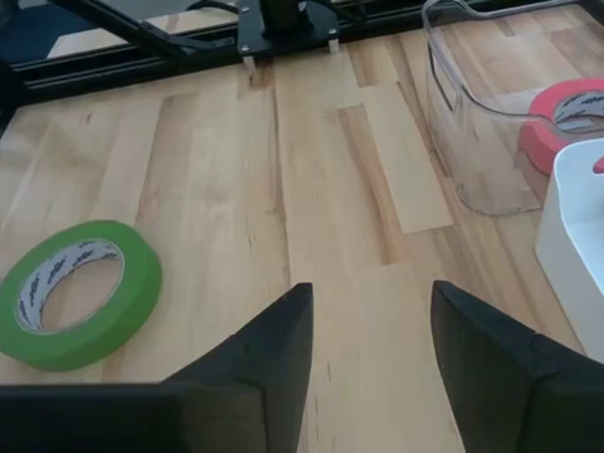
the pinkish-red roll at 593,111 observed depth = 13.5 in
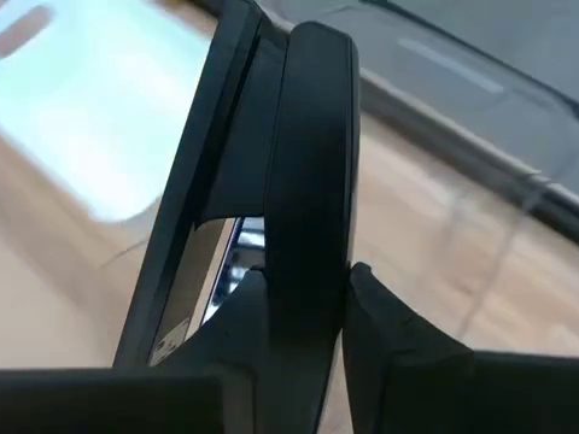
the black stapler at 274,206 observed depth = 3.5 in
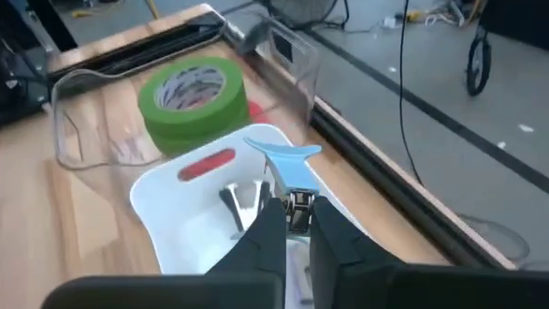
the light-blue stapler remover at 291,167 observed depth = 5.0 in
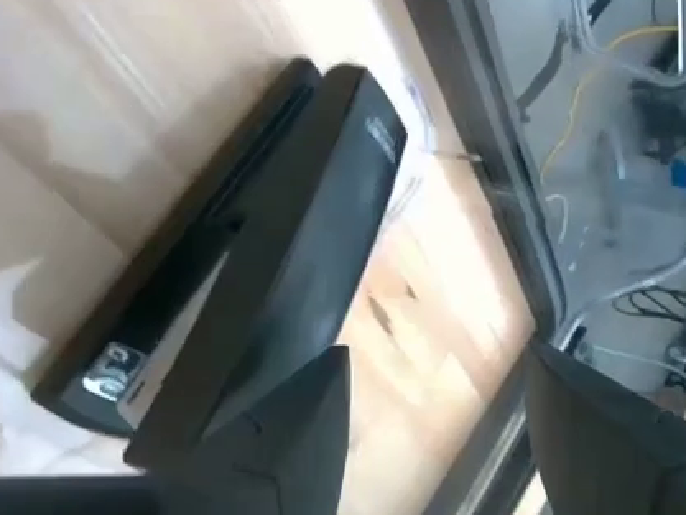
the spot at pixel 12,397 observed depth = 5.6 in
